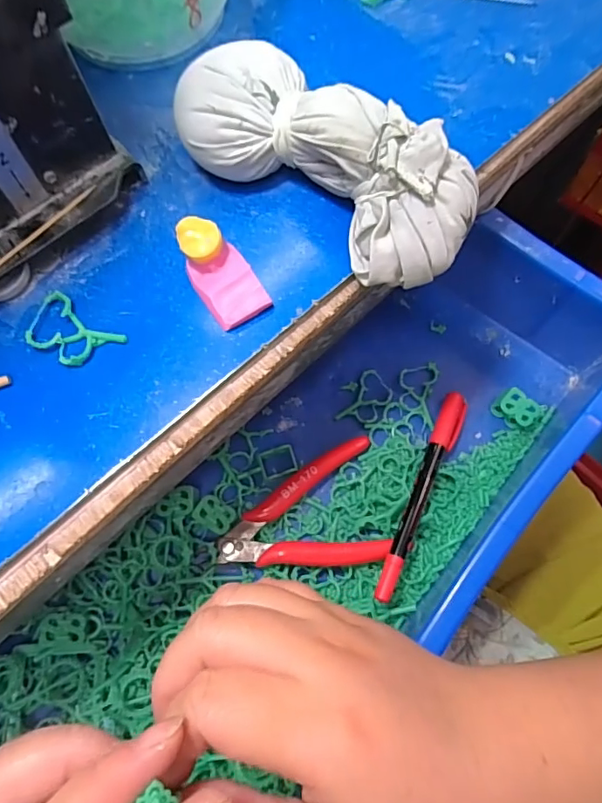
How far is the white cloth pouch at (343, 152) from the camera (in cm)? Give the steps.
Edges: (198, 56), (461, 248)
True span ≈ 13.8 cm
Apparent span = √((461 − 198)² + (248 − 56)²) = 326 px
Focal length ≈ 510 px
Distance = focal length × true span ÷ apparent span = 510 × 13.8 ÷ 326 = 21.6 cm
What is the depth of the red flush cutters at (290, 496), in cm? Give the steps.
Edges: (218, 543), (391, 543)
True span ≈ 10.7 cm
Apparent span = 391 − 218 = 173 px
Distance = focal length × true span ÷ apparent span = 510 × 10.7 ÷ 173 = 31.5 cm
